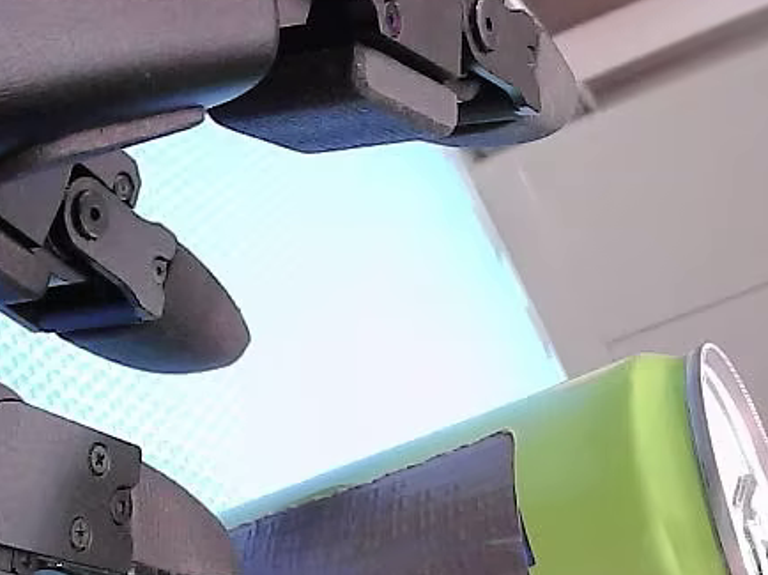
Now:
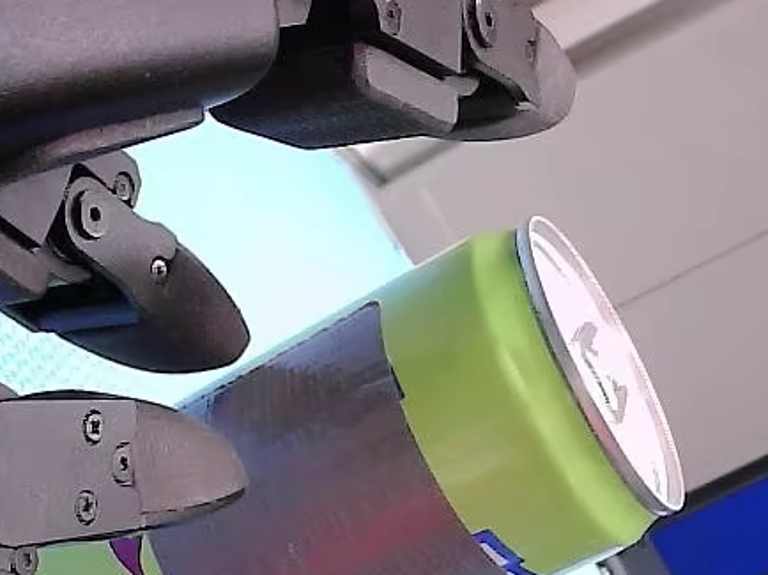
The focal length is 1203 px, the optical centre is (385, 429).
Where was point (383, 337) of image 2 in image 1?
[515, 483]
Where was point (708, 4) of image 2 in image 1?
out of view
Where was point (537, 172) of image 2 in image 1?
[634, 165]
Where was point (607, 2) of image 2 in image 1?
[718, 2]
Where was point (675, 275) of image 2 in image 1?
[762, 283]
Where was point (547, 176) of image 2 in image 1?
[644, 170]
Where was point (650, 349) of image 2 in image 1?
[730, 355]
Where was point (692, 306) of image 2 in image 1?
out of view
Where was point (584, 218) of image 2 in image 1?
[677, 217]
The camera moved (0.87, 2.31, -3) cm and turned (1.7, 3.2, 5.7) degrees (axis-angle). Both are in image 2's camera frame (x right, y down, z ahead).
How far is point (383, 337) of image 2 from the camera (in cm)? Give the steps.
Match in image 1: (515, 483)
Lens distortion: small
Without the rotation = (515, 483) rotated by (-1.7, -3.2, -5.7) degrees = (454, 509)
Shift in y = 509 - 337 = 172 px
Pixels from centre = 509 - 429 = 80 px
Depth = (focal length · move down - pixels from centre · move ahead) / shift = (1203 · 2.31 - 80 · (-3)) / 172 = (2778.93 - (-240)) / 172 = 3018.93 / 172 = 17.6 cm
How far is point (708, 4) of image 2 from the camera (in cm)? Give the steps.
Match in image 1: out of view, so can't triangulate
Depth by eye ≈ 212.2 cm
